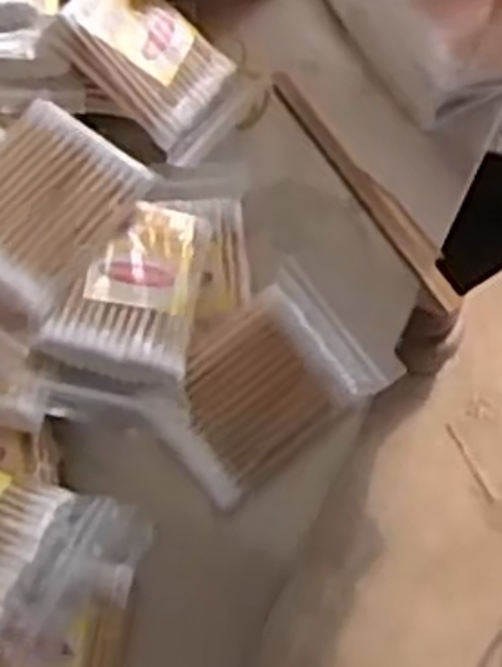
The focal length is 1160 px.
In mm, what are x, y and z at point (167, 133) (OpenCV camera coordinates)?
(-35, -83, 472)

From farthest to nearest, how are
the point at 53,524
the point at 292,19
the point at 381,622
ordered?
the point at 381,622 → the point at 292,19 → the point at 53,524

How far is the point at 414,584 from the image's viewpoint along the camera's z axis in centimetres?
87.7

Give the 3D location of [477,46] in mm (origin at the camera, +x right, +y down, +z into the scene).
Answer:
(92, -116, 460)

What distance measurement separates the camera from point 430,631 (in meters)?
0.866

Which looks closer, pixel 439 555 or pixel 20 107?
pixel 20 107

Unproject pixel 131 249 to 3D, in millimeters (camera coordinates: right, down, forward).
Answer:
(-46, -33, 446)

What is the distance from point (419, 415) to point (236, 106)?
46.6 centimetres

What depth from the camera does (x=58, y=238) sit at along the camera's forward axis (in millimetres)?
429

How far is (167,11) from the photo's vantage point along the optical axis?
1.579 ft

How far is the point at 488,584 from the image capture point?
874 millimetres

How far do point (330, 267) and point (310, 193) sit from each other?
35mm

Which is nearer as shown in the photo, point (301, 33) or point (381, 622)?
point (301, 33)

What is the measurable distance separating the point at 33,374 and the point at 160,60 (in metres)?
0.143

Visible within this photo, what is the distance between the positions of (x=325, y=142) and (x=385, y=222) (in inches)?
1.75

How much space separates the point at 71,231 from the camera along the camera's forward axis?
43.1cm

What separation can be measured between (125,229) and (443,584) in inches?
20.30

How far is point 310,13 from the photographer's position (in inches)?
20.58

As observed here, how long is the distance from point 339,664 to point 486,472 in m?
0.178

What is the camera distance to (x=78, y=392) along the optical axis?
42.5 centimetres

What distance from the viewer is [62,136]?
1.442 feet

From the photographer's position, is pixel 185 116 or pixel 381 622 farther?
pixel 381 622

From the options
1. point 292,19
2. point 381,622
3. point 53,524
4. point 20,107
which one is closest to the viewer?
point 53,524
